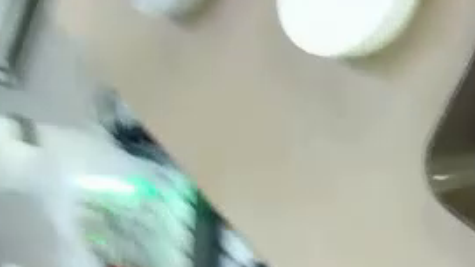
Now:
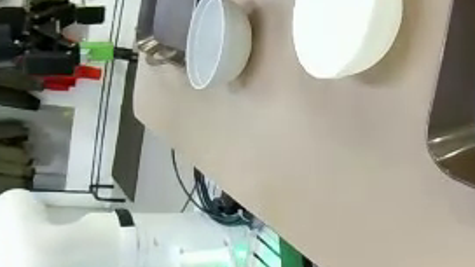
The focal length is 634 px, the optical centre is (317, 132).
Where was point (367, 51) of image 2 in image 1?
[373, 39]
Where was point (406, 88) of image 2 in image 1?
[403, 86]
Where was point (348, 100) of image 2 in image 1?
[329, 79]
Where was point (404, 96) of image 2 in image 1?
[399, 95]
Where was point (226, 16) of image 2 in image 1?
out of view
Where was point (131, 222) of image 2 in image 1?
[36, 139]
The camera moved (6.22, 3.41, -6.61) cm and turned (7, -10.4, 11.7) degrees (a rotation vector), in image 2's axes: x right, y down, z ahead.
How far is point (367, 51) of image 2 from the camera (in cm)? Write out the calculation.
Same point in image 1: (373, 39)
Lens distortion: small
With the camera's turn undone = (373, 39) rotated by (-7, 10.4, -11.7) degrees = (477, 94)
Parallax in x = 477 - 367 = 110 px
Pixels from centre = 477 - 317 = 160 px
Depth = (focal length × move right - pixels from centre × move ahead) / parallax = (634 × 6.22 - 160 × (-6.61)) / 110 = (3943.48 - (-1057.6)) / 110 = 5001.08 / 110 = 45.5 cm
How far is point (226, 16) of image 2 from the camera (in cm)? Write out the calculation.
Same point in image 1: out of view, so can't triangulate
Estimated depth ≈ 66.8 cm
